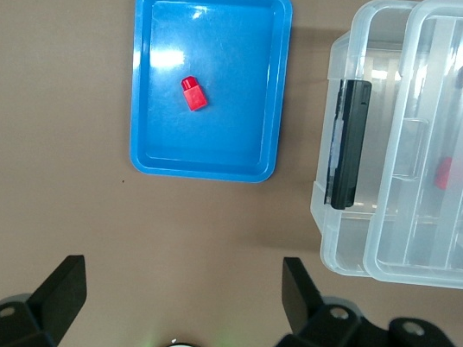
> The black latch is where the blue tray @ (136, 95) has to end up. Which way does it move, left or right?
right
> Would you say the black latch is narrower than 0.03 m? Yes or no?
no
